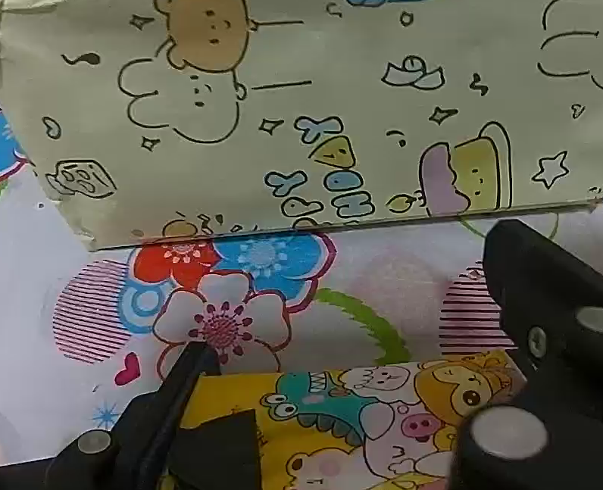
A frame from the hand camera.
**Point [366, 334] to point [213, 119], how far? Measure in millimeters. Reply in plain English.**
Around 73 mm.

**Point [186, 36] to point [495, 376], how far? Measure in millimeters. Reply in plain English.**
Around 101 mm.

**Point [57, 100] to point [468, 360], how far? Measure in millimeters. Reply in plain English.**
Around 116 mm.

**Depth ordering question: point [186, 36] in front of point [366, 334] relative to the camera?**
yes

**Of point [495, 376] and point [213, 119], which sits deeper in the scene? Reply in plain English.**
Point [213, 119] is farther.

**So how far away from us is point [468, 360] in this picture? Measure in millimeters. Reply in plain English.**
100 mm or so.

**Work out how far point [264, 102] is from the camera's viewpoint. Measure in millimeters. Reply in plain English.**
It's about 111 mm away.

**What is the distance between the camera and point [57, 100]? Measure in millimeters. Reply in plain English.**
Around 100 mm.

